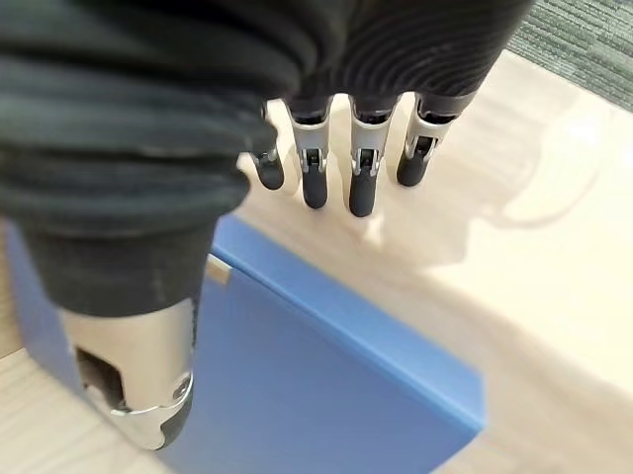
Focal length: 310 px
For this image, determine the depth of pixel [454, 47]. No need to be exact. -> 7 cm
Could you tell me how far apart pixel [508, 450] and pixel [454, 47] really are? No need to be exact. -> 21 cm
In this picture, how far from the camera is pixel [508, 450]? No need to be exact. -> 18 cm
